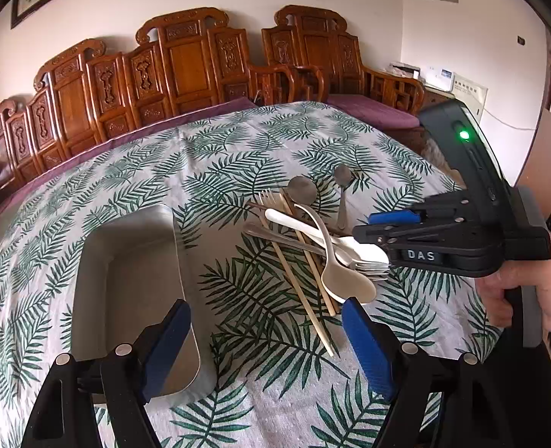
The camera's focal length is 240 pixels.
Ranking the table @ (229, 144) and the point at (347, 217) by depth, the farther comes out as the table @ (229, 144).
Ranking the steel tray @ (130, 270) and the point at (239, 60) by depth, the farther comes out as the point at (239, 60).
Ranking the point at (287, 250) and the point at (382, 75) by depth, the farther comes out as the point at (382, 75).
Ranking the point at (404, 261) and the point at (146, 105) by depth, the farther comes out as the point at (146, 105).
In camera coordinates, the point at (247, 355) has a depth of 0.183m.
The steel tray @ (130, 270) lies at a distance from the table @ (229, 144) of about 0.346m.
